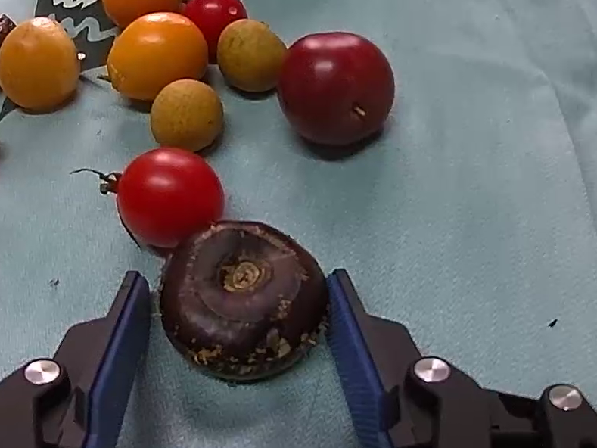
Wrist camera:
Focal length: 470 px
Looking from the camera, should the label 'the dark purple-brown fruit @ (245,311) is on the left of the dark red plum' be rejected?
no
If the aim is to nudge the dark purple-brown fruit @ (245,311) so it ends up further from the dark red plum, should the gripper contact the dark purple-brown fruit @ (245,311) on its left or right side from the camera's perspective?
right
